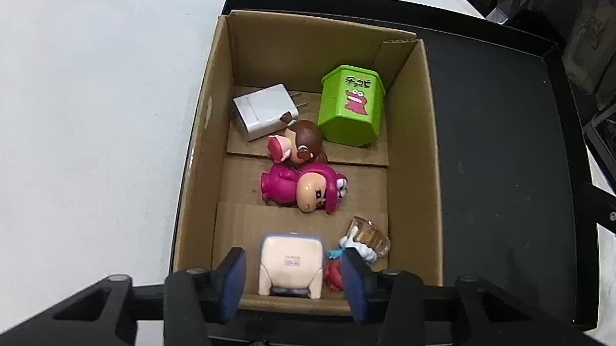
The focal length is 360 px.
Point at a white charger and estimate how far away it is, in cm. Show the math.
Pixel: (262, 110)
Opposite edges: (237, 120), (294, 102)
Size in pixels = sqrt((294 - 237)**2 + (120 - 102)**2) = 60 px
True size ~ 4.9 cm
Depth = focal length * true size / size in pixels = 360 * 4.9 / 60 = 29.4 cm
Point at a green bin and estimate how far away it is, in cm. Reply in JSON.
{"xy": [351, 104], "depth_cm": 26.9}
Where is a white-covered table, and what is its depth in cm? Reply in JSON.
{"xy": [57, 90], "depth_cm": 33.1}
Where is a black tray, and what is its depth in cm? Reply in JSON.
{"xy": [505, 149], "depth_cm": 33.0}
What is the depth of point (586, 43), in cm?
50.0
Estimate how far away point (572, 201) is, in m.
0.314
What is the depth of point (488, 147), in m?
0.329
